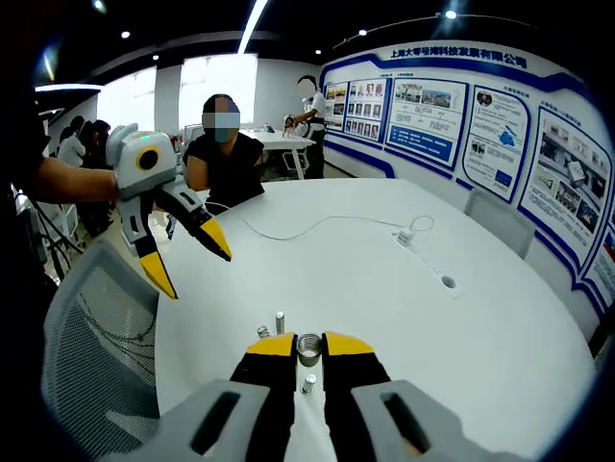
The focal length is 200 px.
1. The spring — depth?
Roughly 110 millimetres.
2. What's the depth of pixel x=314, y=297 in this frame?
Roughly 346 millimetres.
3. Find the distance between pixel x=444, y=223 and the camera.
659 millimetres, roughly.
